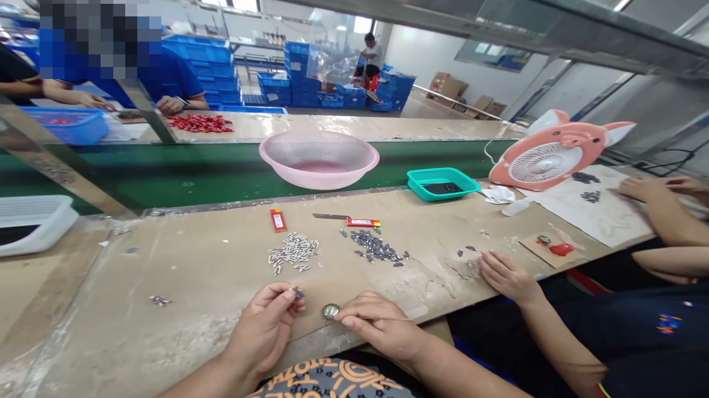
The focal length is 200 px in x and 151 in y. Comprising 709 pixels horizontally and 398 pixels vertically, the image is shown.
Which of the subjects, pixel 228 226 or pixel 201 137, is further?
pixel 201 137

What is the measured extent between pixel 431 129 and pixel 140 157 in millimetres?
1310

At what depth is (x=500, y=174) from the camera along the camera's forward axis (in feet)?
2.49

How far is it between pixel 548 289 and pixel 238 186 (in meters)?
1.08

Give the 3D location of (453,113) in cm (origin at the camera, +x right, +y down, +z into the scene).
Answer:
(193.0, -219.6, 420.5)

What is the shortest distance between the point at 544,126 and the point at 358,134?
641 mm

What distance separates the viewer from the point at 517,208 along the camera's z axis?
62.3 centimetres

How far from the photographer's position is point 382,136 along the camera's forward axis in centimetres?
99.0

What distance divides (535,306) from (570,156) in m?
0.63

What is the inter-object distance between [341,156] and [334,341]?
0.59 metres

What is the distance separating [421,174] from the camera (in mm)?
651

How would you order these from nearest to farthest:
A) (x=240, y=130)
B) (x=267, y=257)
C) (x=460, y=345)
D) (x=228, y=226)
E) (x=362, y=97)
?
(x=267, y=257), (x=228, y=226), (x=460, y=345), (x=240, y=130), (x=362, y=97)

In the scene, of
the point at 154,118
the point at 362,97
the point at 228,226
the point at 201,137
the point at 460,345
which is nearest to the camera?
the point at 228,226

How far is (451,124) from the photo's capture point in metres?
1.38

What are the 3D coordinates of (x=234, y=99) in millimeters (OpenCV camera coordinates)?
(-977, -1058, 1651)

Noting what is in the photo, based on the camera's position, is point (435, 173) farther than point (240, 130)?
No

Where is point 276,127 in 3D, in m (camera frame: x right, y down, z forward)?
(-0.349, -0.413, 0.896)

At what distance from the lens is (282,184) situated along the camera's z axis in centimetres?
58.8

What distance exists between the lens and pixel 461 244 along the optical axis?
502 mm

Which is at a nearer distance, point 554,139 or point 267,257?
point 267,257

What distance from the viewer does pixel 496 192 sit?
0.69 metres

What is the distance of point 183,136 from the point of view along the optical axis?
715 millimetres

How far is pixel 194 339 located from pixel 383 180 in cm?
64.9
